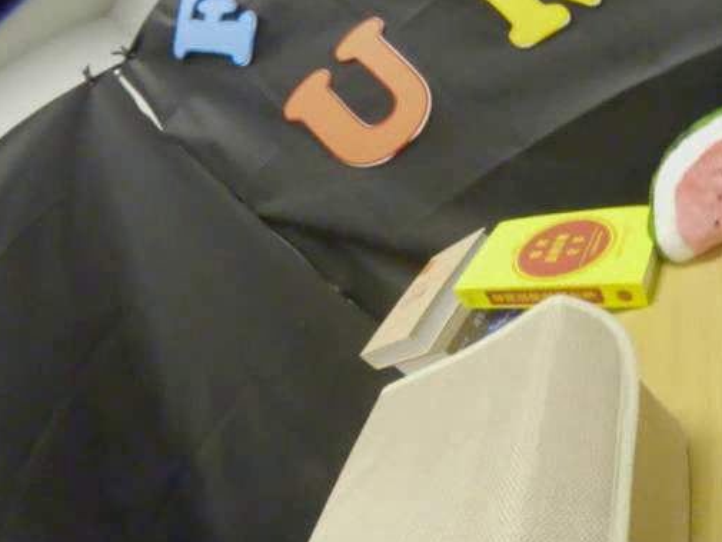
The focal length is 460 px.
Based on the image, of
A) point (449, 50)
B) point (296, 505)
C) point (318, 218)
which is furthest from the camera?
point (318, 218)

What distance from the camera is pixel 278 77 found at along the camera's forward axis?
101.4cm

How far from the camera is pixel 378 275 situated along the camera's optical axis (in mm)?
1127

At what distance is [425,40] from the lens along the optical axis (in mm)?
783

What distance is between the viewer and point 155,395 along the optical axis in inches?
36.66

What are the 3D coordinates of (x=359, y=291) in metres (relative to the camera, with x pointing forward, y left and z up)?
(1.164, 0.003, -0.056)

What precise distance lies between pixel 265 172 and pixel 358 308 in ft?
1.544

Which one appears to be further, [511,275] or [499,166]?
[499,166]

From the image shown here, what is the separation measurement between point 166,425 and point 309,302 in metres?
0.476

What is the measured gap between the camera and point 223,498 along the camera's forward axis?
2.886ft

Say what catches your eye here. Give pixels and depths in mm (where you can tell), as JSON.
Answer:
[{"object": "yellow book", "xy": [562, 256], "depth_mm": 536}, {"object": "beige storage box", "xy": [512, 524]}]

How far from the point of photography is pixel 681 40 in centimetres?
51.0

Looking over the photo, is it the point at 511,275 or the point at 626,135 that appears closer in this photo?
the point at 511,275

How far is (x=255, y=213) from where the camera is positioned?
1.180m

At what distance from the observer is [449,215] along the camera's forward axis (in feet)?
3.072

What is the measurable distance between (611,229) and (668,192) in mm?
121

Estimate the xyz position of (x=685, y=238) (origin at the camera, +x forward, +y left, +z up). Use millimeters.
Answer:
(405, -336, 56)

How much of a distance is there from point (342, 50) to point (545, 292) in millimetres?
749
